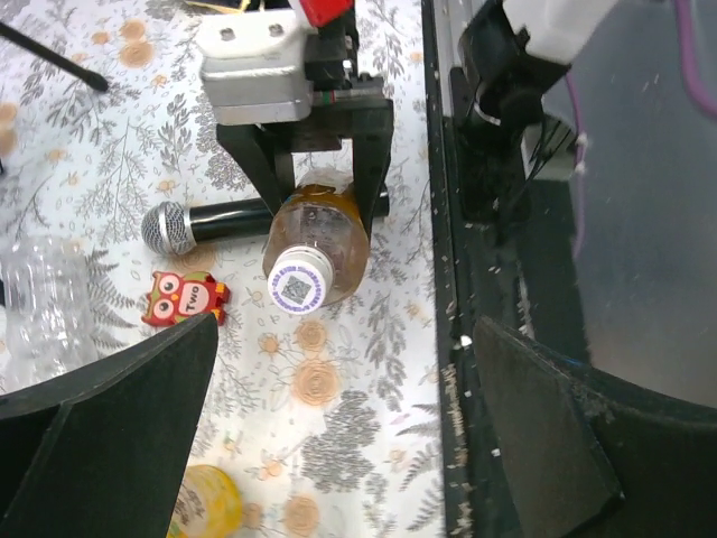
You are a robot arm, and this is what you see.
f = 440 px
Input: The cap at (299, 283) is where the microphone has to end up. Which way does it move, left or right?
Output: right
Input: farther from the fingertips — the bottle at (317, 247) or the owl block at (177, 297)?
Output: owl block
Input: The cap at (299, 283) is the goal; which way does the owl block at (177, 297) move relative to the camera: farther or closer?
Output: closer
